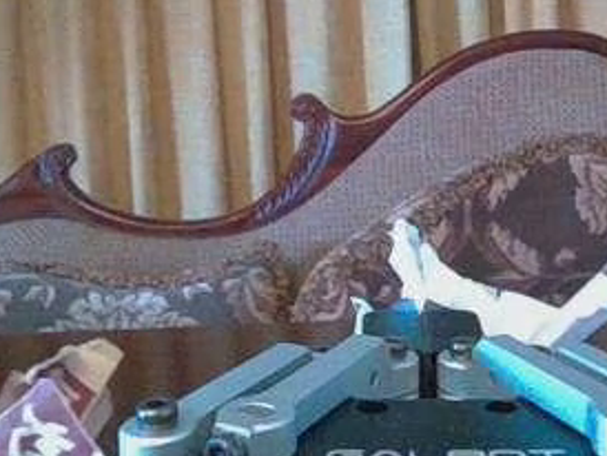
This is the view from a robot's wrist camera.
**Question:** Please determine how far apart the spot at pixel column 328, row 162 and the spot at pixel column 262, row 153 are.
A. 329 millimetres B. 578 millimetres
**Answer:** B.

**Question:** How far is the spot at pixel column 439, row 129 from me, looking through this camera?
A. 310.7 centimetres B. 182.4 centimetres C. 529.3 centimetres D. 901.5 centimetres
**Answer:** B.

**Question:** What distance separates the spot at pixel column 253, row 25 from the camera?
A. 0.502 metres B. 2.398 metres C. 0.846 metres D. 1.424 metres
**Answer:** B.

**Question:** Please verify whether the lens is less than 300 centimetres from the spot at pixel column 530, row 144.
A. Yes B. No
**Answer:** A.

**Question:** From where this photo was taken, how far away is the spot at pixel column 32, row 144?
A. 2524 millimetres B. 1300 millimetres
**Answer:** A.

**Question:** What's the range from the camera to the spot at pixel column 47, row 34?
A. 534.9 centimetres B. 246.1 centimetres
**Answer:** B.

